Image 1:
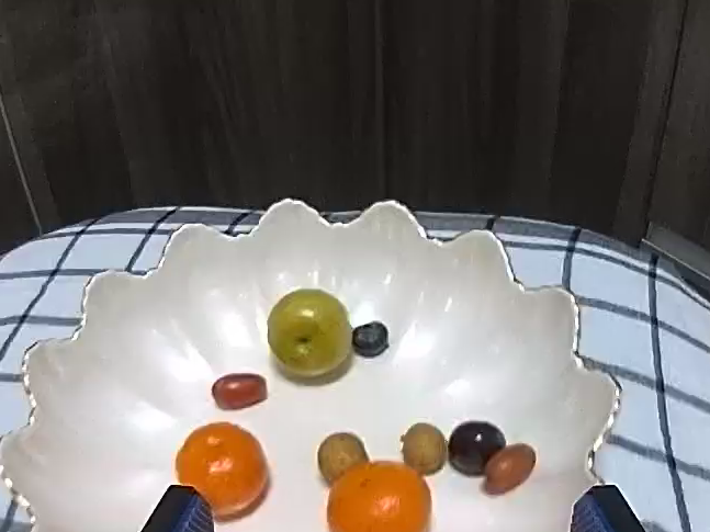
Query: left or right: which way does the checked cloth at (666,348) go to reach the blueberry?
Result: left
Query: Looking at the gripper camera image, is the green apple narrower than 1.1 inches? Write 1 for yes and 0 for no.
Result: 0
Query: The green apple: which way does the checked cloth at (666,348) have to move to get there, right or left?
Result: left
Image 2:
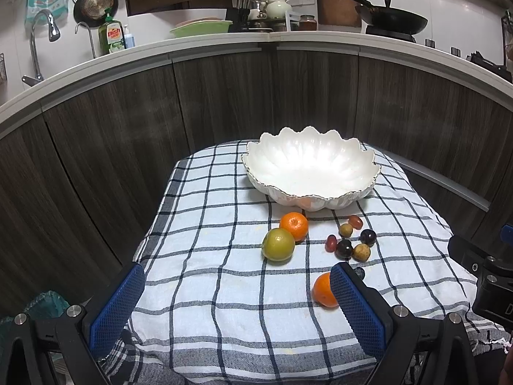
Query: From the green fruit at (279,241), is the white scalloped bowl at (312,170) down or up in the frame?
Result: up
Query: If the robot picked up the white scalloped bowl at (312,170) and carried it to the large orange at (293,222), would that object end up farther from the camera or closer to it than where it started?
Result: closer
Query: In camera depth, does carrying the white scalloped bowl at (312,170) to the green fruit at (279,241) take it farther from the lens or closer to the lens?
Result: closer
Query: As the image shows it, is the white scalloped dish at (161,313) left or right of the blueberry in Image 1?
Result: left
